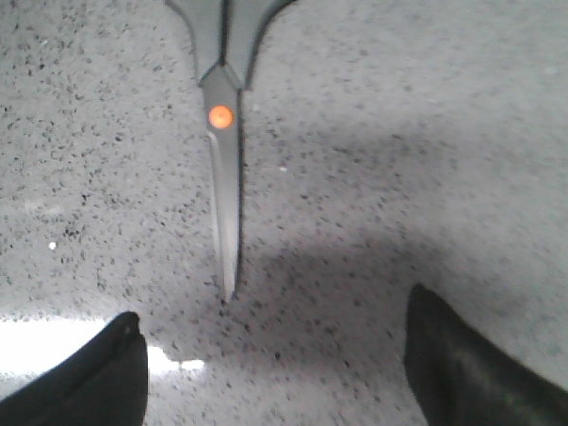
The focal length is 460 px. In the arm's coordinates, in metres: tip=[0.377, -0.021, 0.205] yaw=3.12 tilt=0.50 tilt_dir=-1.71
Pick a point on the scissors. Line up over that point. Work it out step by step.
Scissors: at (226, 27)
Going straight down, the gripper lands at: (268, 314)
Offset right in the picture ≈ -0.017 m
Offset up in the picture ≈ 0.130 m
Picture right, in the arm's axes = (cos(yaw), sin(yaw)) = (cos(3.12), sin(3.12)) = (-1.000, 0.022)
Picture up, in the arm's axes = (-sin(yaw), cos(yaw)) = (-0.022, -1.000)
Move = offset right · picture right + offset up · picture up = -0.017 · (-1.000, 0.022) + 0.130 · (-0.022, -1.000) = (0.014, -0.130) m
Target = tip + move = (0.377, -0.021) + (0.014, -0.130) = (0.391, -0.151) m
Length of the move = √(0.014² + (-0.130)²) = 0.131 m
Lined up before moving (within 0.02 m)? 0.131 ≥ 0.02, so no
